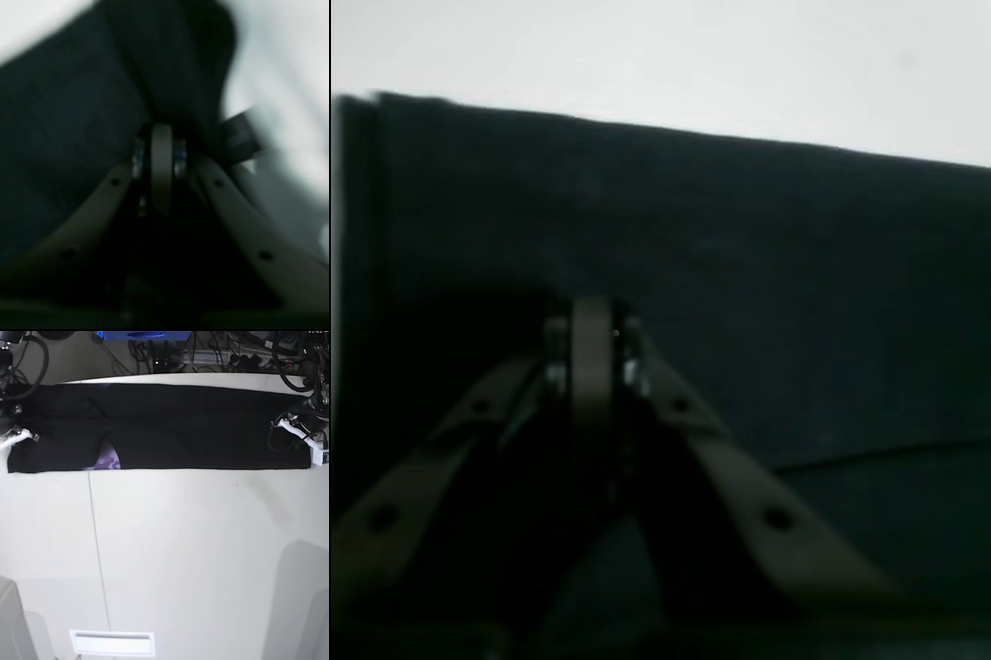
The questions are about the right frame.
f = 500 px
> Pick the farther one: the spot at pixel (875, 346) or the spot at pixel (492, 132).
The spot at pixel (875, 346)
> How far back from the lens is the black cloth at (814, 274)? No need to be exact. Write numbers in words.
Fifteen centimetres
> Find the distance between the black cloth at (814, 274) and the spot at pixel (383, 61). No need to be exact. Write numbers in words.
Thirteen centimetres
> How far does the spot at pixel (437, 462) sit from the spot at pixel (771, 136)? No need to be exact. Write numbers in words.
Thirteen centimetres
